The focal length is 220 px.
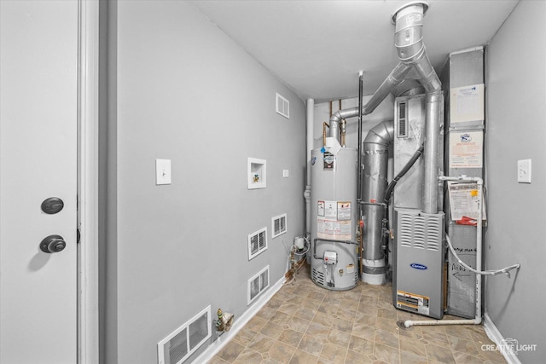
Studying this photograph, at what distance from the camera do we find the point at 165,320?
1.26 metres

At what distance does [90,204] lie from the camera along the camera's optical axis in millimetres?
1022

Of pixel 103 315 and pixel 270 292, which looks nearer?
pixel 103 315

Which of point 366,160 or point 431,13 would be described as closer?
point 431,13

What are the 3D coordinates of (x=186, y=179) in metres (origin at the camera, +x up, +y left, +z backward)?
(0.02, 0.55, -1.38)

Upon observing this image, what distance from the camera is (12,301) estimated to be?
82 cm

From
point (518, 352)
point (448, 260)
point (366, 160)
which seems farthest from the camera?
point (366, 160)

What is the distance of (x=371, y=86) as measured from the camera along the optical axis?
2.78m

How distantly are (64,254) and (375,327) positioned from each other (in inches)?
86.7

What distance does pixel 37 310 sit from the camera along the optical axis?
88 centimetres

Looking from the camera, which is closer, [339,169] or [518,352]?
[518,352]

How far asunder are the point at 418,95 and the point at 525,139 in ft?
3.62

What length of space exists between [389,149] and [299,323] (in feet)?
7.64

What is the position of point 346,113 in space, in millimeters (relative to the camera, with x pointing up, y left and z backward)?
(863, -933, -2777)

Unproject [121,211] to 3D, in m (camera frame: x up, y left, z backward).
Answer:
(-0.14, 0.72, -1.04)

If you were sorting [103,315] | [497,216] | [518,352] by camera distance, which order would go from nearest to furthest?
1. [103,315]
2. [518,352]
3. [497,216]

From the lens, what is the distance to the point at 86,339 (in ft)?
3.30

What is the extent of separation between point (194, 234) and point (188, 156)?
508 mm

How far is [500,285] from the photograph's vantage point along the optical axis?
166 cm

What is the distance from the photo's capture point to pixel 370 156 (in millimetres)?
2752

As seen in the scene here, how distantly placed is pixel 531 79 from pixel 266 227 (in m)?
2.19

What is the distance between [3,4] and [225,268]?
1722 mm

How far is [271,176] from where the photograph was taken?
7.91ft
